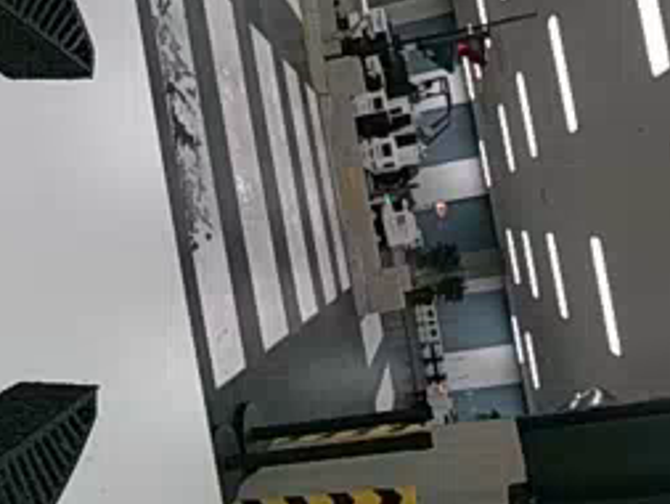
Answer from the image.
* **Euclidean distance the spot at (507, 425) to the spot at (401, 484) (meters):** 0.72
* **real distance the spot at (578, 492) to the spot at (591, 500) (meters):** 0.03
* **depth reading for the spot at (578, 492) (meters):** 1.49
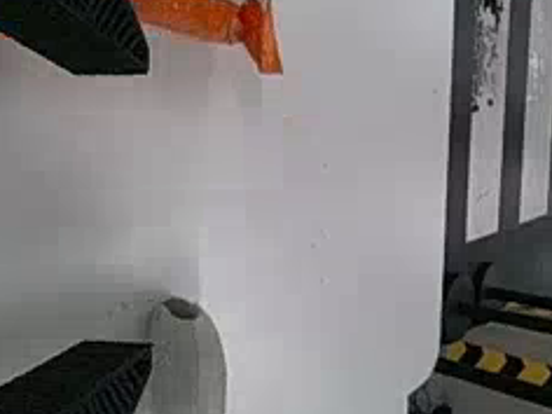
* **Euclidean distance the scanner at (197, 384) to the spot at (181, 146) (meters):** 0.14
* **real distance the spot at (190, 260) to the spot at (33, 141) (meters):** 0.11
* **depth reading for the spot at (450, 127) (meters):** 2.14
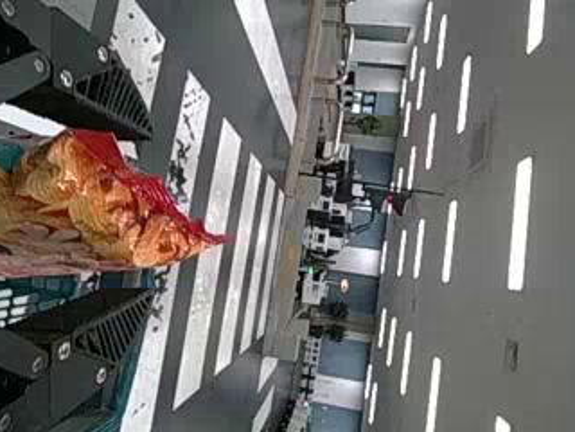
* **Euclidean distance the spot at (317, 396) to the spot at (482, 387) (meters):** 12.27
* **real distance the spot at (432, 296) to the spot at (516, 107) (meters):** 3.61
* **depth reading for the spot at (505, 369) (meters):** 3.58
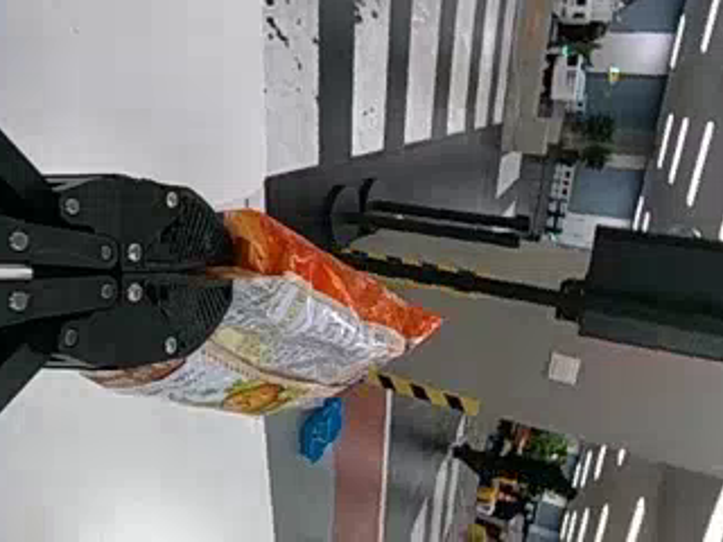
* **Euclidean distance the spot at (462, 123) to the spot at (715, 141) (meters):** 4.70
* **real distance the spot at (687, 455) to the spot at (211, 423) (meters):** 2.18
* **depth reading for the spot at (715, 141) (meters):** 6.58
